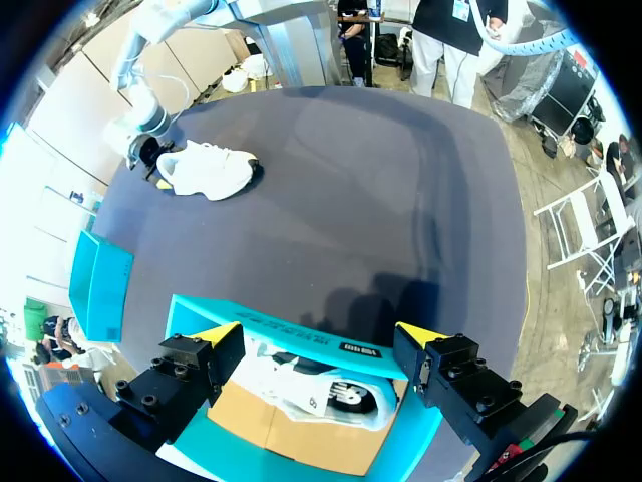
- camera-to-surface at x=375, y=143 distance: 0.420 m
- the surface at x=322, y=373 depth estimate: 0.229 m
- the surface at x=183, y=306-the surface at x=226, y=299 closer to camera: the surface at x=183, y=306
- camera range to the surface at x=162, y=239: 0.458 m
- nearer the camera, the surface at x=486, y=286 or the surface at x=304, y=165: the surface at x=486, y=286
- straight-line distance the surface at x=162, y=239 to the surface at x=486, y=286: 0.754 m
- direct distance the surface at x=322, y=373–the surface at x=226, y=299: 0.243 m
